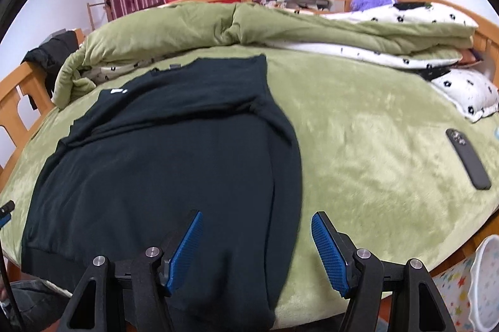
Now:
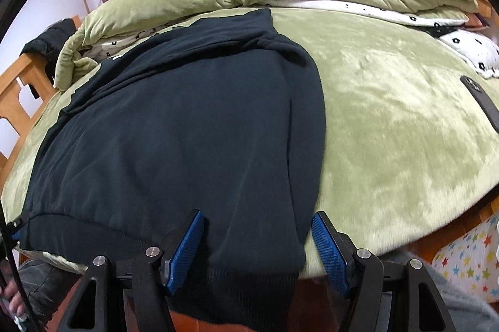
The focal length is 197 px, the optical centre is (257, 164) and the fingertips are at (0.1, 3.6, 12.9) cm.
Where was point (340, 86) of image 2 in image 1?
[321, 168]
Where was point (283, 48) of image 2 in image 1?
[272, 121]
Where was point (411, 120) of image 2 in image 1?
[382, 200]
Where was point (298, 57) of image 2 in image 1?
[284, 135]
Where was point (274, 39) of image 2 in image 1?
[265, 106]
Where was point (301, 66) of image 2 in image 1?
[287, 144]
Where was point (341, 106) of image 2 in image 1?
[318, 193]
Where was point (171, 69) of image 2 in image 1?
[167, 124]
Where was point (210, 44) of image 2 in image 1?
[204, 106]
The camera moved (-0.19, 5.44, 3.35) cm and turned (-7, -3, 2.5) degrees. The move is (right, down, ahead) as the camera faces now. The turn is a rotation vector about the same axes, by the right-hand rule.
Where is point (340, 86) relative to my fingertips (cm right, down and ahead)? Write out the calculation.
Match in image 1: (321, 168)
Lens distortion: too large to triangulate
Depth: about 17.6 cm
Right of the camera: about 8.5 cm
Down from the camera: about -8.0 cm
Offset = (right, down, depth) - fingertips = (8.5, -8.0, 17.6) - (0.1, 3.6, 12.9) = (8.4, -11.6, 4.7) cm
Between the fingers? no
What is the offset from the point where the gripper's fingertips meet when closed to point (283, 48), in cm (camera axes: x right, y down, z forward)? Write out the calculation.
Match in image 1: (272, 121)
Lens distortion: too large to triangulate
Depth: about 20.8 cm
Right of the camera: about 3.2 cm
Down from the camera: about -14.1 cm
Offset = (right, down, depth) - fingertips = (3.2, -14.1, 20.8) - (0.1, 3.6, 12.9) = (3.1, -17.7, 7.9) cm
Between the fingers? no
